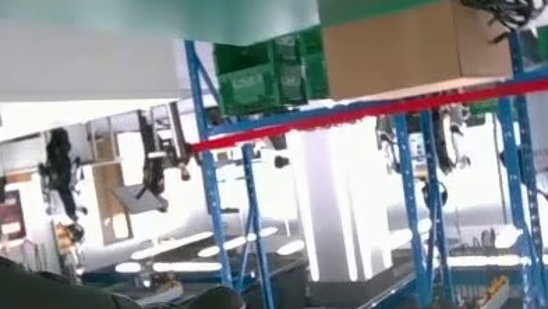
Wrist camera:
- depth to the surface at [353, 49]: 0.870 m
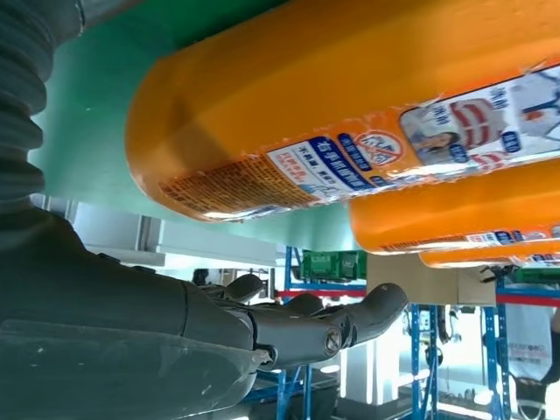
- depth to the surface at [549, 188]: 0.191 m
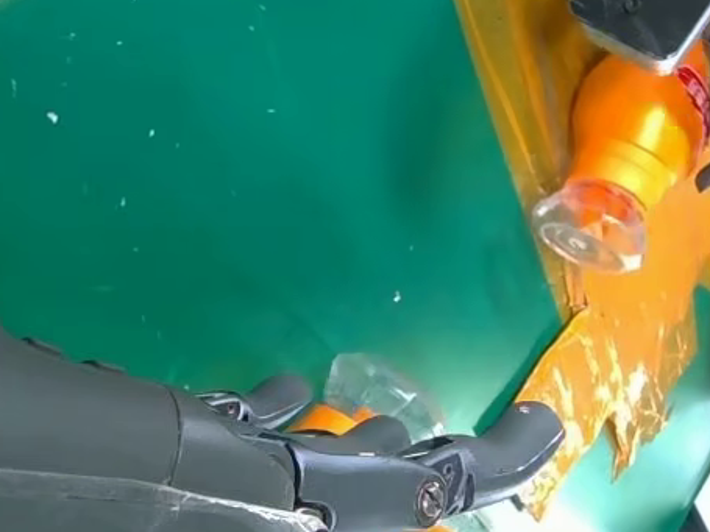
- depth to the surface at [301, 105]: 0.259 m
